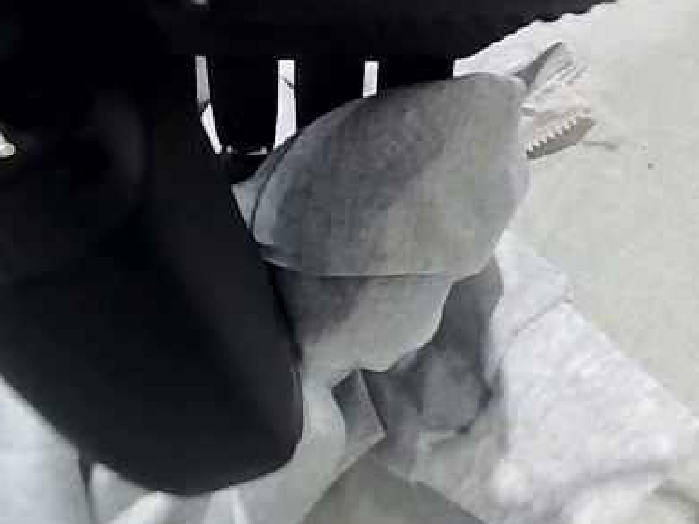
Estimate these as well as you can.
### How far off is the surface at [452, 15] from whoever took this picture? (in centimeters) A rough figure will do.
6

